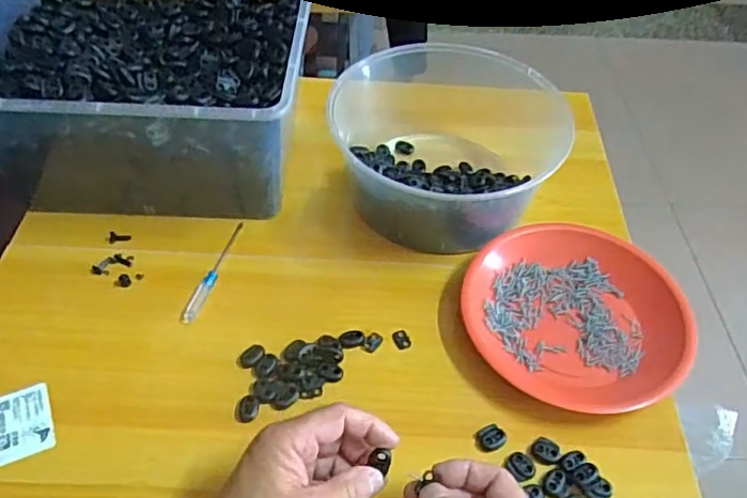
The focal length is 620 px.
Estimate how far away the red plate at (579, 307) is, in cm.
54.1
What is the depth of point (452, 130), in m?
0.554
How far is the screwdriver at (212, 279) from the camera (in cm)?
56.9
